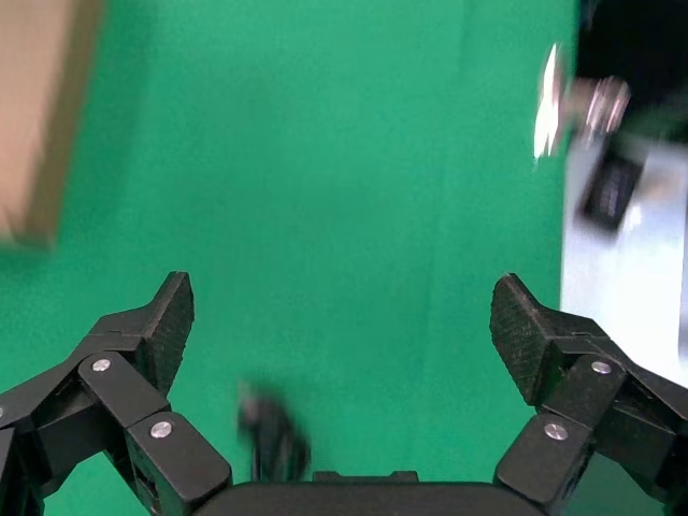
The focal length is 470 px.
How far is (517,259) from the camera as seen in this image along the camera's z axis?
37.8 centimetres

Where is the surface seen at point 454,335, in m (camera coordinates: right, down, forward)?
(0.083, 0.060, 0.362)

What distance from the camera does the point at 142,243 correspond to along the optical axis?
1.097 feet

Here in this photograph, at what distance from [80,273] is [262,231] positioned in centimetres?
13.5

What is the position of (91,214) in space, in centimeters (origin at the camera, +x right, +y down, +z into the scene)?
(-18.6, -3.2, 33.1)

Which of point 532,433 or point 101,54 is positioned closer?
point 532,433

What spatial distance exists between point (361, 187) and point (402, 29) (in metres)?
0.139

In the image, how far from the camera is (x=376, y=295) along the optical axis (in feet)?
1.171

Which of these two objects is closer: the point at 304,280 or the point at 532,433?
the point at 532,433

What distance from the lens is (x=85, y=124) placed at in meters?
0.339

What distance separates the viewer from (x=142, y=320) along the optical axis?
12.3 centimetres

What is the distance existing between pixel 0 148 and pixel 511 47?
0.409 m

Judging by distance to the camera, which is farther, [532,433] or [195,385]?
[195,385]

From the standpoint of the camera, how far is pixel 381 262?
360 mm

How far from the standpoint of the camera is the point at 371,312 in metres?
0.354

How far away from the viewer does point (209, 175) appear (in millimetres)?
348

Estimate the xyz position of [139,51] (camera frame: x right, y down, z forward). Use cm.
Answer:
(-15.9, -16.0, 35.2)

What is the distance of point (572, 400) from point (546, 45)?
0.392m

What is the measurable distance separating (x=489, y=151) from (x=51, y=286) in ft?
1.148

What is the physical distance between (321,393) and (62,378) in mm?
257

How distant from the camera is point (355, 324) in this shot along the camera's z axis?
35.2 cm
